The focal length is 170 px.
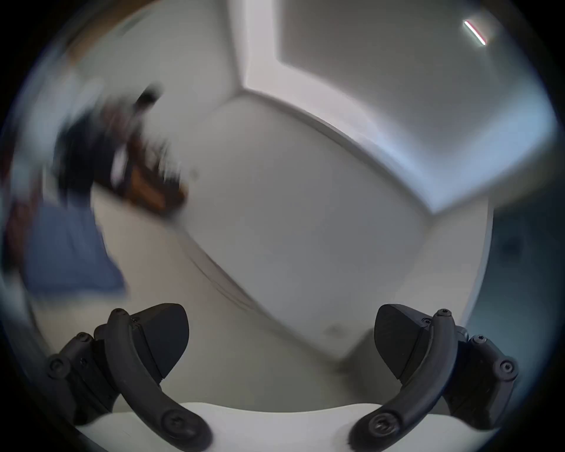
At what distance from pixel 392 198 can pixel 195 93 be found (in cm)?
271.4

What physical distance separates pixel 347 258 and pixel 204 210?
148.5 centimetres

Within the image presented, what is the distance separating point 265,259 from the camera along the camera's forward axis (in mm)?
1456

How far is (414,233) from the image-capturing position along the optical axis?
4.569ft

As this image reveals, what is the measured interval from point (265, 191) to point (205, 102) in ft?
5.50

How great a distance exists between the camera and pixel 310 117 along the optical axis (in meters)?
1.68

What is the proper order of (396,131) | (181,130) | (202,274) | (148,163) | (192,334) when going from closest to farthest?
(192,334)
(202,274)
(148,163)
(396,131)
(181,130)

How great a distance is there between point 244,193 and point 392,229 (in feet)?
4.96

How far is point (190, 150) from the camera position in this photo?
1818 millimetres

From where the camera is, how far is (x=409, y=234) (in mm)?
1396

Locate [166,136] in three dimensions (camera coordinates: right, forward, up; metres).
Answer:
(-1.530, 1.647, 1.181)

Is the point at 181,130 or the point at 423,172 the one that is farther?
the point at 181,130

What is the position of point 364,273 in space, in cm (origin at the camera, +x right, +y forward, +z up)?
(73.8, 135.2, -42.3)

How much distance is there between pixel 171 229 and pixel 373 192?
198.5 cm

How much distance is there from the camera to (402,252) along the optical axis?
1.36m

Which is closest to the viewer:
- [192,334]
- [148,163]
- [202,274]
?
[192,334]

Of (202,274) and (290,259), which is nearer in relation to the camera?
(202,274)

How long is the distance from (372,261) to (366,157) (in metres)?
1.10

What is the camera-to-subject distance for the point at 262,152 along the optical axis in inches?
67.61

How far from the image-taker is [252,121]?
1855 mm

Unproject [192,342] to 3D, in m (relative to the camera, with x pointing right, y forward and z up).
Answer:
(-0.345, 0.478, -0.445)

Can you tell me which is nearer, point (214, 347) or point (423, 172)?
point (214, 347)

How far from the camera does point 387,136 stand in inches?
60.20
